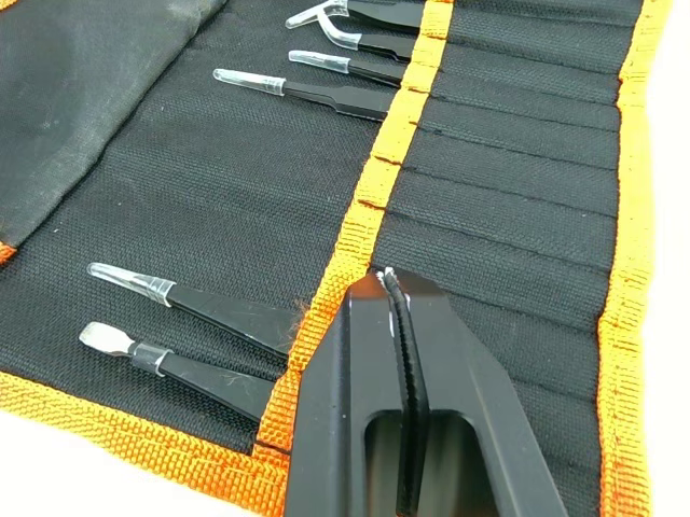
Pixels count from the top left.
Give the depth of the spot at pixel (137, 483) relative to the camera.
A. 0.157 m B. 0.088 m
B
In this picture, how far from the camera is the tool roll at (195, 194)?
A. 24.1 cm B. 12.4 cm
B
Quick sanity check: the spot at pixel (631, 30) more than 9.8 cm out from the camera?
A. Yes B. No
A
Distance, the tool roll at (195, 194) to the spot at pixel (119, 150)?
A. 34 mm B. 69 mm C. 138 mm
A
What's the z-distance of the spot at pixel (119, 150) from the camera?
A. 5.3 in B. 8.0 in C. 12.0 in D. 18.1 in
A
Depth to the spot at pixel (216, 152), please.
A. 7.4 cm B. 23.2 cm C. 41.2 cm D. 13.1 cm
D
